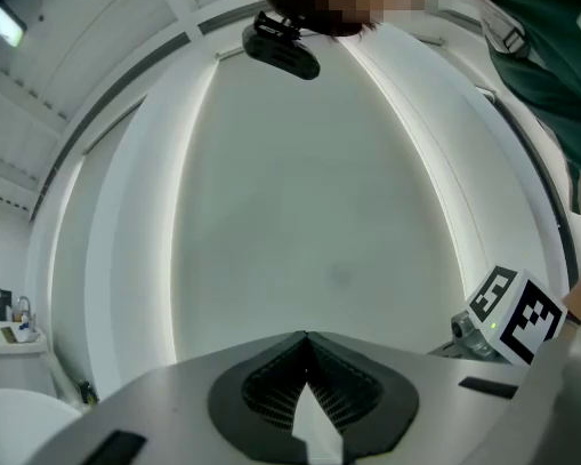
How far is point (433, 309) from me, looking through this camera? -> 26.7 centimeters
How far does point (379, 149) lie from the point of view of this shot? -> 40.0 centimeters
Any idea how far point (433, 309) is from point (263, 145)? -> 59.5 centimeters
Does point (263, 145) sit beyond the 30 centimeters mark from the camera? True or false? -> true
